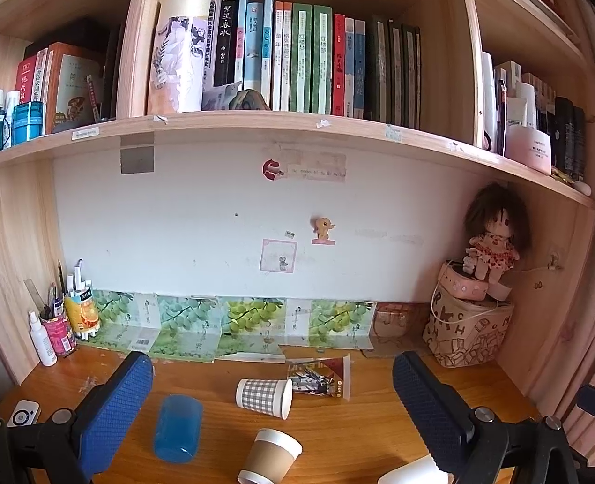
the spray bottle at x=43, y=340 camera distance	40.2cm
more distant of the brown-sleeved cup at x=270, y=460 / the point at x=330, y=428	the point at x=330, y=428
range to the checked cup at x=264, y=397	40.7cm
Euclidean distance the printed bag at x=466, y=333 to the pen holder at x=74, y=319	89.0cm
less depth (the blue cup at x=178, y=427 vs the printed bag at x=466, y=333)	the blue cup
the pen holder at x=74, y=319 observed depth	49.8cm
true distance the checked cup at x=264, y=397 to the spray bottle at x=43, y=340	48.5cm
